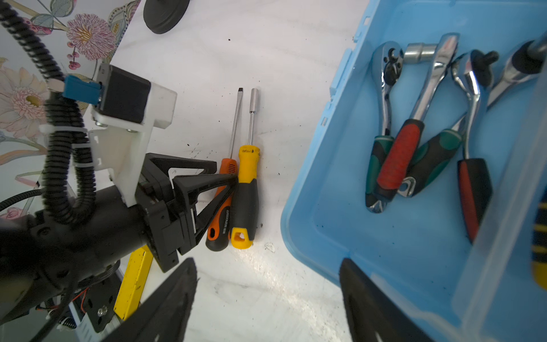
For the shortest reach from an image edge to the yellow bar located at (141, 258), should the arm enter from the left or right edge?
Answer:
left
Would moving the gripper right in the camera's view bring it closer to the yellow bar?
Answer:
no
